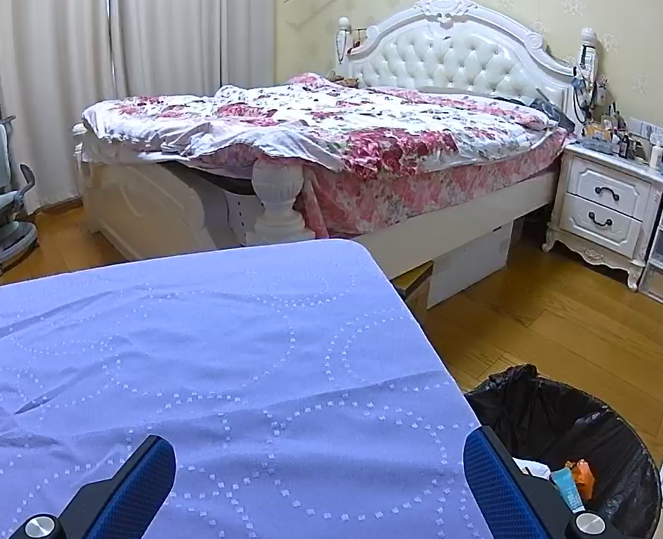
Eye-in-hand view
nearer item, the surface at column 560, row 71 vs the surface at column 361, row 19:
the surface at column 560, row 71
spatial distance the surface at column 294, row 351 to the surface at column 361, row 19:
3.2 meters
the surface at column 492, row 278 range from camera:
1.7 meters
